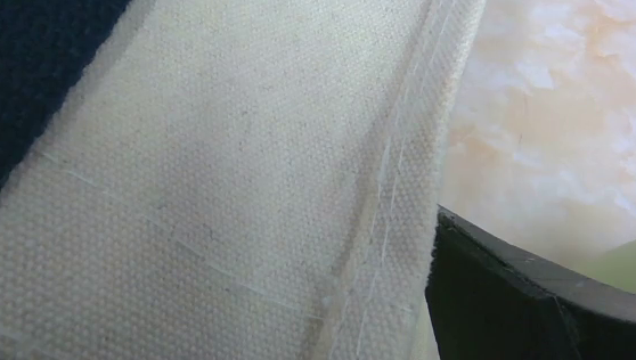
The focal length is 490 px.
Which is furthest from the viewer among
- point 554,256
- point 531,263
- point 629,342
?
point 554,256

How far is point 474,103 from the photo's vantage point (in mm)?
257

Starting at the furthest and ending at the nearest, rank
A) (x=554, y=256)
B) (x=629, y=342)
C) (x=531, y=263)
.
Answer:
(x=554, y=256) → (x=531, y=263) → (x=629, y=342)

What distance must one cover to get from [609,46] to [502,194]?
11.8 centimetres

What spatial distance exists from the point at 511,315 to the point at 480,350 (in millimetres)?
17

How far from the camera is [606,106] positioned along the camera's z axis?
263 millimetres

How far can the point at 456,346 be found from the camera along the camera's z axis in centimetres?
12.1

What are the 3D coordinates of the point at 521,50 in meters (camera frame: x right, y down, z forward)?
(0.109, -0.070, 0.275)

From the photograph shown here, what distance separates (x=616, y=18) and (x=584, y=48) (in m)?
0.033

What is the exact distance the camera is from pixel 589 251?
0.228 meters

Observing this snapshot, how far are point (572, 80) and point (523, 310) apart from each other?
217mm

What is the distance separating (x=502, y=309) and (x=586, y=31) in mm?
243

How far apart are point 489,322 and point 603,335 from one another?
35mm

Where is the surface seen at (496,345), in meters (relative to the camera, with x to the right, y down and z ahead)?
(0.034, 0.032, 0.101)

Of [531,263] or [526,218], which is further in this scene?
[526,218]

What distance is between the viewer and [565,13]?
0.950 ft

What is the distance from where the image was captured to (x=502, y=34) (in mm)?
278

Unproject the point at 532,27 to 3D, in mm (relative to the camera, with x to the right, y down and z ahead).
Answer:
(119, -85, 282)

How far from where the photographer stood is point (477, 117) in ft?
0.831

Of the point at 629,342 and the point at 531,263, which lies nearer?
the point at 629,342

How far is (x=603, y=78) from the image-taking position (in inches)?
10.68

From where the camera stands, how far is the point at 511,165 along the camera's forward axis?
9.58 inches

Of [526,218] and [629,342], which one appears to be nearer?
[629,342]
